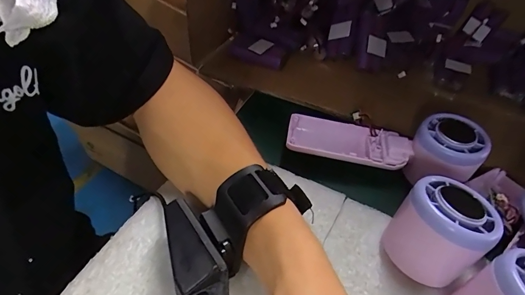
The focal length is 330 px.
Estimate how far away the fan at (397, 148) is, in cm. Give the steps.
Opposite edges: (285, 146), (490, 146)
Actual size ≈ 18.5 cm
Size in the image = 490 − 285 = 205 px
Depth = focal length × actual size ÷ size in the image = 330 × 18.5 ÷ 205 = 29.8 cm
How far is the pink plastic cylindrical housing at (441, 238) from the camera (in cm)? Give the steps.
Opposite edges: (472, 189), (412, 279)
Actual size ≈ 7.4 cm
Size in the image = √((472 − 412)² + (279 − 189)²) = 108 px
Depth = focal length × actual size ÷ size in the image = 330 × 7.4 ÷ 108 = 22.6 cm
